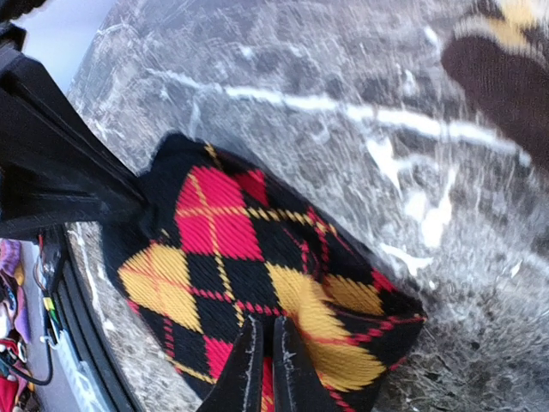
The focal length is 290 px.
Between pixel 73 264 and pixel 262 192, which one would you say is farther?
pixel 73 264

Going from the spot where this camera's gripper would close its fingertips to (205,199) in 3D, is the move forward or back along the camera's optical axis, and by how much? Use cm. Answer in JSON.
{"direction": "forward", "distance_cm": 2.2}

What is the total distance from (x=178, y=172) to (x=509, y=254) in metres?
0.130

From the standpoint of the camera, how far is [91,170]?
0.316 ft

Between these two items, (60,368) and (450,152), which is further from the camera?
(60,368)

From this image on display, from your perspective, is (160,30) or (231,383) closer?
(231,383)

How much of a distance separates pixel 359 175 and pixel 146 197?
8.9 cm

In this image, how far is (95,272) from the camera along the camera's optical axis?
0.206 meters

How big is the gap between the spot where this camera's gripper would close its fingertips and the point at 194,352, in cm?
3.3

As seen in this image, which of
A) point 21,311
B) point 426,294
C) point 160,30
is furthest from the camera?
point 21,311

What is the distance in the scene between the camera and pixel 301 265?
0.318 feet

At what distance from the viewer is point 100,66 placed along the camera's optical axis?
28.6 centimetres

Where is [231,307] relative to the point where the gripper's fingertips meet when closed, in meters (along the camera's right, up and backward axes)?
(-0.013, 0.014, -0.010)

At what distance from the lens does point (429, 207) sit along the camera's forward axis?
0.281 ft

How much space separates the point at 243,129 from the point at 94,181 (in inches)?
2.80

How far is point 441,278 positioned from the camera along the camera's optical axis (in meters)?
0.080

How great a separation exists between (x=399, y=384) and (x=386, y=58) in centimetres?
12.0

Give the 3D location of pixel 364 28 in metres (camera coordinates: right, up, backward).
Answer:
(0.043, 0.076, -0.106)

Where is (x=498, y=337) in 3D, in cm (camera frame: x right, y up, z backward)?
(7.3, -4.1, -6.5)

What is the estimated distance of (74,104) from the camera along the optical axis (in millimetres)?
322

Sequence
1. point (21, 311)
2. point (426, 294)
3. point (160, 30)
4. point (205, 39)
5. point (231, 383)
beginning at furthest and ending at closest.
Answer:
point (21, 311) > point (160, 30) > point (205, 39) > point (426, 294) > point (231, 383)

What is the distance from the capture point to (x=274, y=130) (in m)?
0.125

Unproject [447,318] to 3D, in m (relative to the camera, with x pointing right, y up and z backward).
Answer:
(0.058, -0.036, -0.076)

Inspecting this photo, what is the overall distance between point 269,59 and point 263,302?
0.111 m

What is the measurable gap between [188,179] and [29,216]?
0.238 ft

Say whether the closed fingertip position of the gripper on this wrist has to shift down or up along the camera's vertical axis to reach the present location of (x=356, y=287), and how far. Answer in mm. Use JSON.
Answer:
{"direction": "up", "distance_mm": 26}

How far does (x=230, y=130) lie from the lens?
0.141 meters
